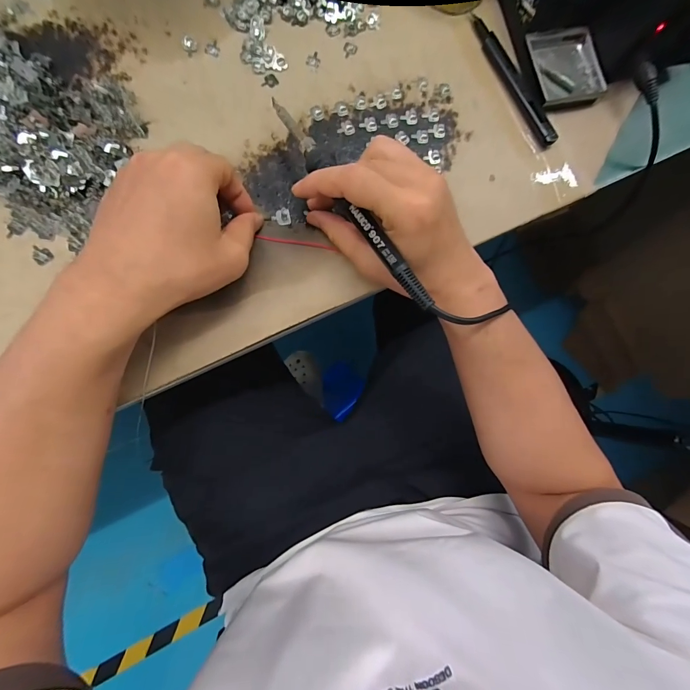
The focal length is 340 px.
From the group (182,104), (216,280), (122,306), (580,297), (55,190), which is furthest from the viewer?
(580,297)

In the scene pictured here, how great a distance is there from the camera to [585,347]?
1143 millimetres

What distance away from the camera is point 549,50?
1.080ft

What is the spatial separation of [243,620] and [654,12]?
2.042 ft

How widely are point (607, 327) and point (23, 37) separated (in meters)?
1.31

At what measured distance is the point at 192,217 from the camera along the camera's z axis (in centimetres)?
19.8

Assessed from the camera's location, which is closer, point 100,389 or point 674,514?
point 100,389

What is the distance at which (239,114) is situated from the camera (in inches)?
11.45

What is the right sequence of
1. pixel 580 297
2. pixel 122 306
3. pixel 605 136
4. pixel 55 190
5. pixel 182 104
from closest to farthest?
pixel 122 306, pixel 55 190, pixel 182 104, pixel 605 136, pixel 580 297

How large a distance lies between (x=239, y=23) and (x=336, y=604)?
1.615 ft

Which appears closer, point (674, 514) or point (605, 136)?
point (605, 136)

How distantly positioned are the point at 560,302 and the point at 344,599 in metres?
1.11

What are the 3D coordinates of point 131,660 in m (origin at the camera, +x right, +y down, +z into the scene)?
(-0.560, 0.829, 0.894)

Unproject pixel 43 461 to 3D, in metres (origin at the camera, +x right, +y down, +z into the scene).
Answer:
(-0.175, 0.067, 0.197)

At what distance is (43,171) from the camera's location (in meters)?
0.25

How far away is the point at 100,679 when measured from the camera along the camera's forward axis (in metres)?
0.88

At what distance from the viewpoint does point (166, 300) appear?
0.679 feet

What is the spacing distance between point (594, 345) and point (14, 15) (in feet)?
4.56

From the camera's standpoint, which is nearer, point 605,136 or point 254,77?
point 254,77

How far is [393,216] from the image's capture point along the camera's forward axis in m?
0.22

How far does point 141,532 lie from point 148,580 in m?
0.13

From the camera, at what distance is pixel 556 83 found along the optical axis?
322 millimetres

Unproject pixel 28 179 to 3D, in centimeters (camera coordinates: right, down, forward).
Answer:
(-23.3, -12.2, 25.1)
